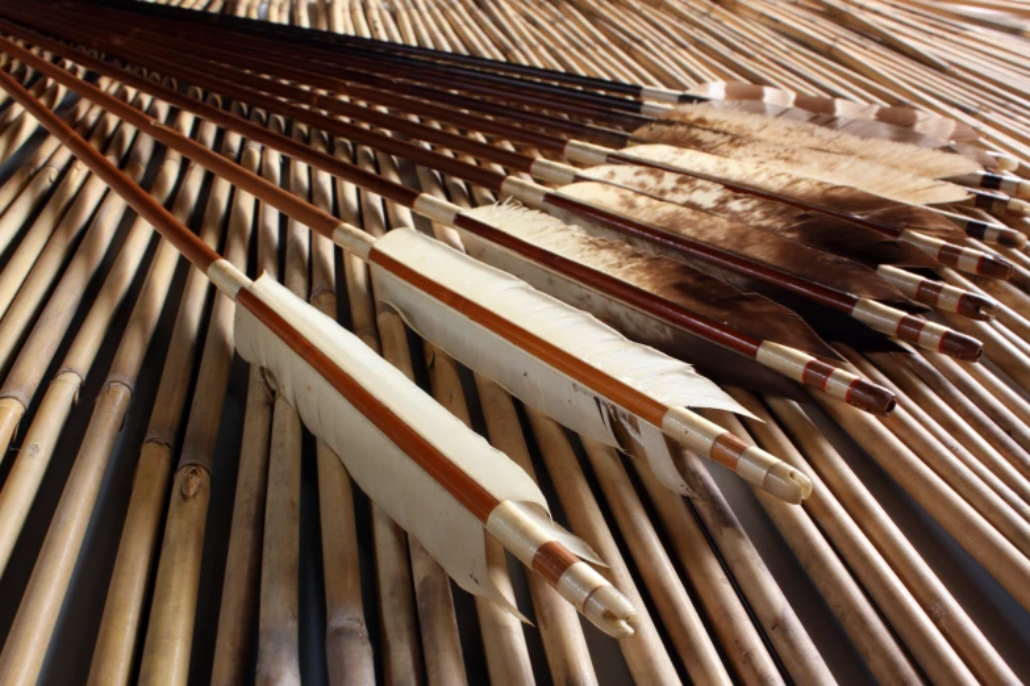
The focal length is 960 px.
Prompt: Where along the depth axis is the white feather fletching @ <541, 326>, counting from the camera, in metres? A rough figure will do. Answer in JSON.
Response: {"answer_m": 0.26}

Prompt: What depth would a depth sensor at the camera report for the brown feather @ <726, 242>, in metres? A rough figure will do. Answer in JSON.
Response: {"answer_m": 0.30}

